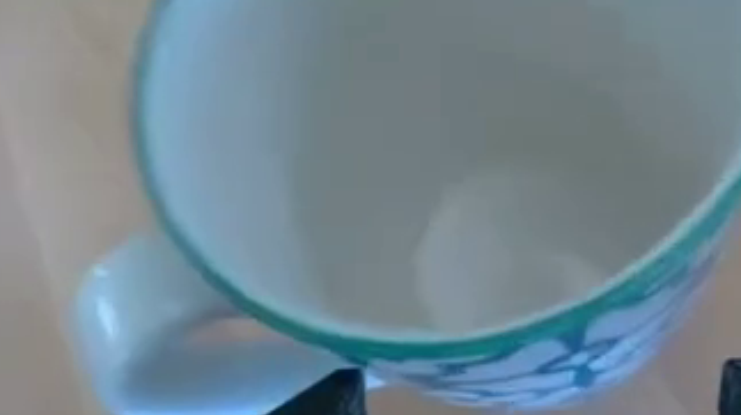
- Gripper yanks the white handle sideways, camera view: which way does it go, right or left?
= right
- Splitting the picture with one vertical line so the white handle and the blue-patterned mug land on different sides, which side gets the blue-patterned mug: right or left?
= right
